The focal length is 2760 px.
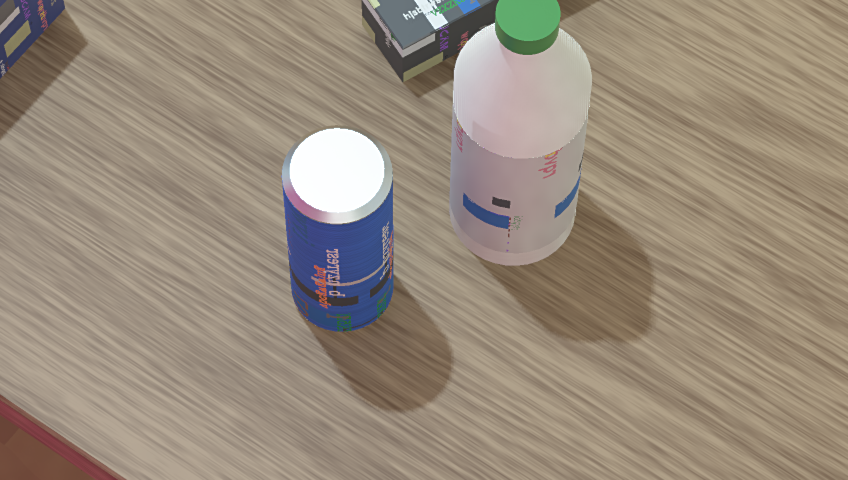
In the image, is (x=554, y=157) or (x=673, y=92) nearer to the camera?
(x=554, y=157)

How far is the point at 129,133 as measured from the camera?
1475mm

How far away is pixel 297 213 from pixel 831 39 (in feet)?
1.158

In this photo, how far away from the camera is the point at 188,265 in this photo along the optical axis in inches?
56.73

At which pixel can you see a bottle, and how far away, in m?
(518, 134), 1.314 m

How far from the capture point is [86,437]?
1.398 m

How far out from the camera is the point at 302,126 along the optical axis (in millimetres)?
1477

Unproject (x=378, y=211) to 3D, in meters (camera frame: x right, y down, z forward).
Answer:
(-0.022, -0.014, 1.315)

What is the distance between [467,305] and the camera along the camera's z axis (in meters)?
1.432

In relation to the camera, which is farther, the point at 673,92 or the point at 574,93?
the point at 673,92

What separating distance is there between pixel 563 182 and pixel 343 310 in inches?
5.09

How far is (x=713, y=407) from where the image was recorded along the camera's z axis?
4.619 feet

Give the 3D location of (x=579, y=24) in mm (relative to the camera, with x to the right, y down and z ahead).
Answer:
(85, -118, 1506)

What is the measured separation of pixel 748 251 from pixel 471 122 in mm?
201

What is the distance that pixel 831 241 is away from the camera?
1450mm

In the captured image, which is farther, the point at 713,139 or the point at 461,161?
the point at 713,139

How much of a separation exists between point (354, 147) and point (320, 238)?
4.7cm

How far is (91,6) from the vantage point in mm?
1509
